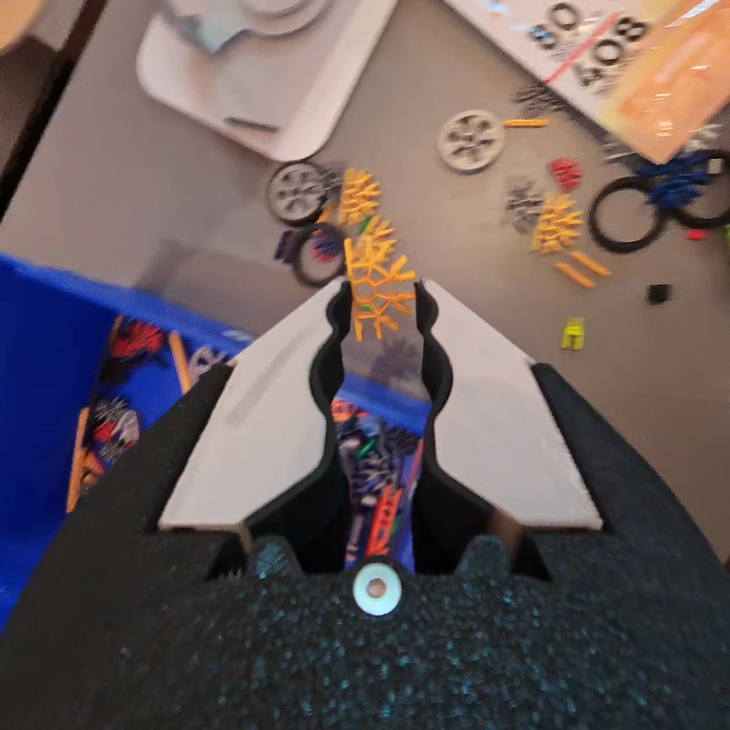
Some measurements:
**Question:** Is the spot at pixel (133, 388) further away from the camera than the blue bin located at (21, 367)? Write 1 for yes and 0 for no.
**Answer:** 1

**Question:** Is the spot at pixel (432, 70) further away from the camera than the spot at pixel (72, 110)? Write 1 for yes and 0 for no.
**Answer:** 0

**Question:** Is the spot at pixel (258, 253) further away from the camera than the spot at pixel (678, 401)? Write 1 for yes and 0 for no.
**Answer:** 1

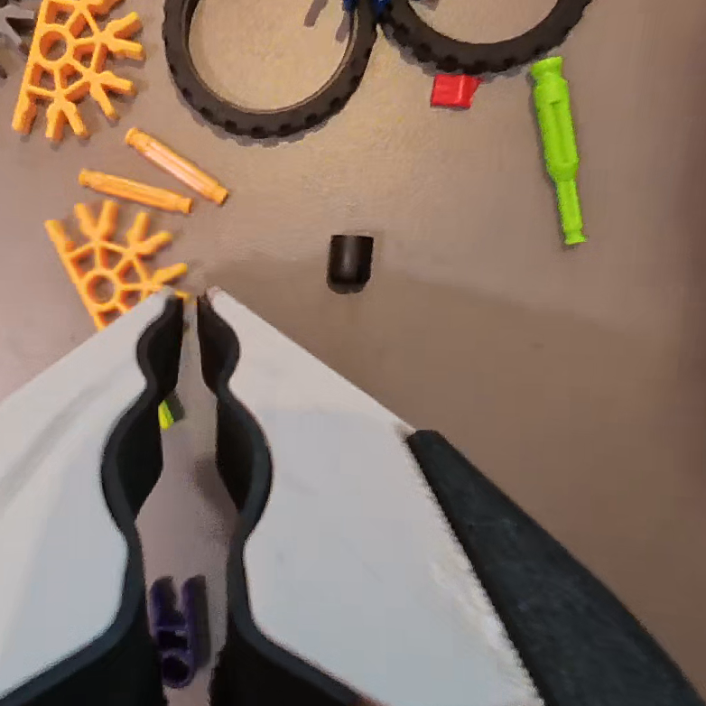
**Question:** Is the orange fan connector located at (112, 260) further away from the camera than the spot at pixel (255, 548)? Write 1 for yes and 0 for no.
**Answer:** 1

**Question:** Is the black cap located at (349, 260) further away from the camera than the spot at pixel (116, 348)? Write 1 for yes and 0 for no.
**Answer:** 1

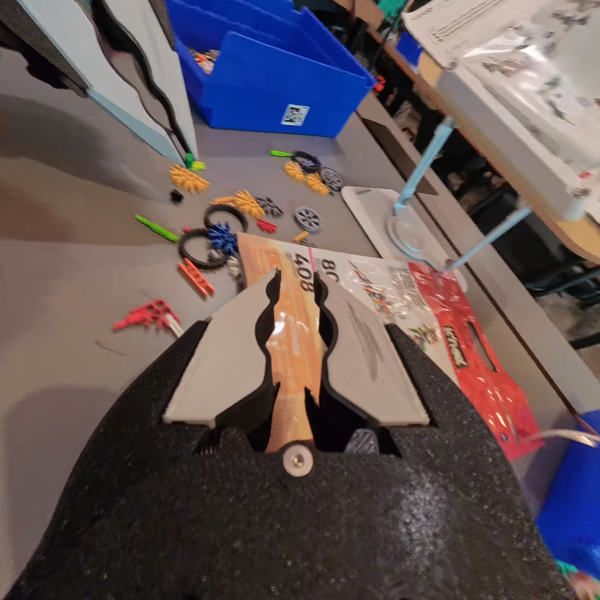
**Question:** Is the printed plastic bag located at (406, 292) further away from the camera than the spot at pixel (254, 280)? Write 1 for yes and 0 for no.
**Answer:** 1

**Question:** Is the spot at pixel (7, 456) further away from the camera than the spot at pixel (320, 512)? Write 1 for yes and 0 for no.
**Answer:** 1

